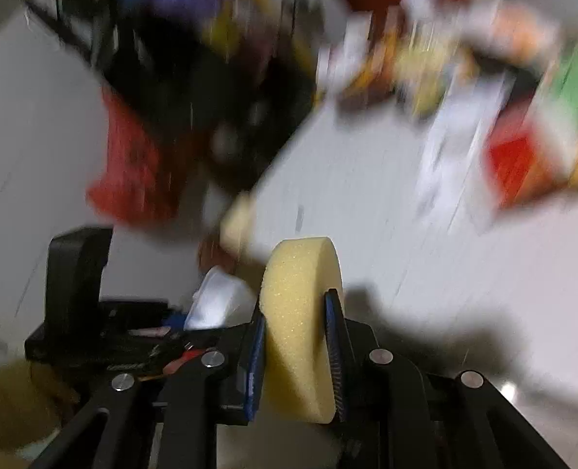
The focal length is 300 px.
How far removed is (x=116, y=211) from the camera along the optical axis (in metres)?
0.955

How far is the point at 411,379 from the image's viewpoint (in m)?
0.064

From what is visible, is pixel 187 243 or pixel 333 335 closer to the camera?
pixel 333 335

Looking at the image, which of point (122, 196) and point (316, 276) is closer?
point (316, 276)

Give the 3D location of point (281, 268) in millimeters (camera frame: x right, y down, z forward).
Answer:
(-3, 13, 117)

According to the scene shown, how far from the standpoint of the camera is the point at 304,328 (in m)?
0.099

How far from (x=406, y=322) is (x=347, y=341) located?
13.8 centimetres

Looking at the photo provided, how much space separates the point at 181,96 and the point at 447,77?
52.0 centimetres

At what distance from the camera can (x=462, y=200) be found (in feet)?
0.732

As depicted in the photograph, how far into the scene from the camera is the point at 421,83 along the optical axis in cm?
25.6

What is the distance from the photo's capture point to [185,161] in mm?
1066

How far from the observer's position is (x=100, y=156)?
97.2 cm

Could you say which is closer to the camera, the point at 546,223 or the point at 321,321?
the point at 321,321

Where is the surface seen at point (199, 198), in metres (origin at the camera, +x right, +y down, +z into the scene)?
(-0.395, -0.160, 1.276)

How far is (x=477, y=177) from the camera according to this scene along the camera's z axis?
0.224 metres

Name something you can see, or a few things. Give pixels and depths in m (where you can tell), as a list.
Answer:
- round yellow sponge (300, 320): 0.100 m
- red box (514, 165): 0.164 m
- container (213, 300)

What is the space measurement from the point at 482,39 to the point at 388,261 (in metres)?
0.299

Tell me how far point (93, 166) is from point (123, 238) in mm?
324
